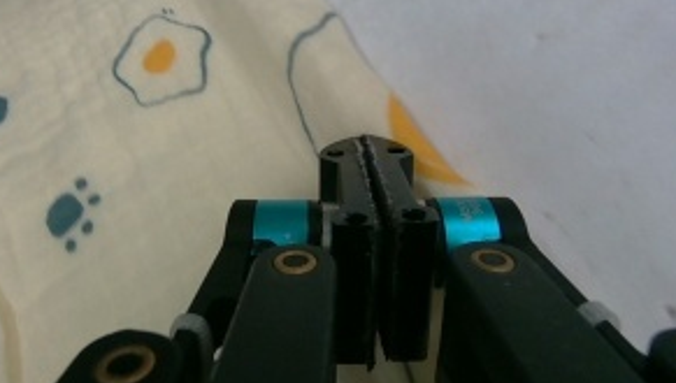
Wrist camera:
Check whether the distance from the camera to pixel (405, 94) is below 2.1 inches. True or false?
false
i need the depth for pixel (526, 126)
4.5 inches
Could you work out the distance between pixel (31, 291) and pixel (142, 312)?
1.3 inches
